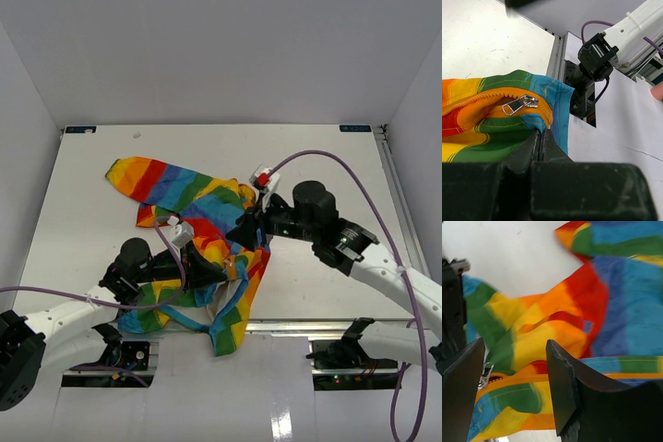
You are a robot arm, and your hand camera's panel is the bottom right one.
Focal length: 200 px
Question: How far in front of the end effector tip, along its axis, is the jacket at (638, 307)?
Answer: 13.5 cm

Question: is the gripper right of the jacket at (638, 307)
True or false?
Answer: false

